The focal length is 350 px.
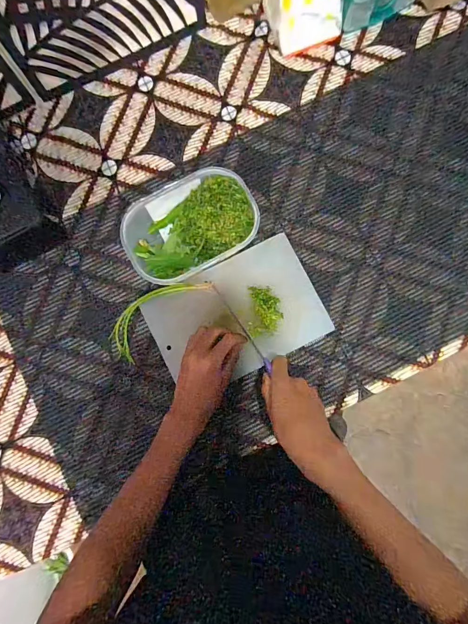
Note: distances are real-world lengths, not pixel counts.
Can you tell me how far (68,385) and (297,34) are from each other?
66.2 cm

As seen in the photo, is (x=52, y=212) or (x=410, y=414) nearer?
(x=52, y=212)

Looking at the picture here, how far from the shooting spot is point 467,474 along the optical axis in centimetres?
137.5

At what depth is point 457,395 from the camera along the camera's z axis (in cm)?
139.3

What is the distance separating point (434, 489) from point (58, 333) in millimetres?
1508

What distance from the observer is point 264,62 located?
0.585 metres

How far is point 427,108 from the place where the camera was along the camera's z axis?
1.878 feet

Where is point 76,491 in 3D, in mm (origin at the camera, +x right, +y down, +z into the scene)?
(-227, 260, 504)

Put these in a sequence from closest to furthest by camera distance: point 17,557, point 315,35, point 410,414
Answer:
point 17,557, point 315,35, point 410,414

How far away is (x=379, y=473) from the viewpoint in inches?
53.83

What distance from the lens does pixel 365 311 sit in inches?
20.81

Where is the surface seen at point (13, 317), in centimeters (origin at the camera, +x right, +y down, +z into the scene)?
(-34.1, 0.8, 54.4)

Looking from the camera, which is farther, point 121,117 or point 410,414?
point 410,414

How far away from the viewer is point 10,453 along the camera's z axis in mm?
518

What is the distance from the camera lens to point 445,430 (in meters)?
1.382

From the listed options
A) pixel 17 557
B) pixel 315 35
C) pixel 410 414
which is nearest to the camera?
pixel 17 557

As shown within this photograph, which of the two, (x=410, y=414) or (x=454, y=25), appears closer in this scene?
(x=454, y=25)

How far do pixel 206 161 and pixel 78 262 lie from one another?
0.259 metres

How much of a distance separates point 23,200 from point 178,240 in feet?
0.833

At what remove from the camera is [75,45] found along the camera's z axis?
0.535 meters

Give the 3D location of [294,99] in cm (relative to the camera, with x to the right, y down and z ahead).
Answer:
(9.9, -34.8, 57.6)

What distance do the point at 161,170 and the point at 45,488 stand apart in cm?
51.5

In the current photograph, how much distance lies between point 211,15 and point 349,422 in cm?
133.3
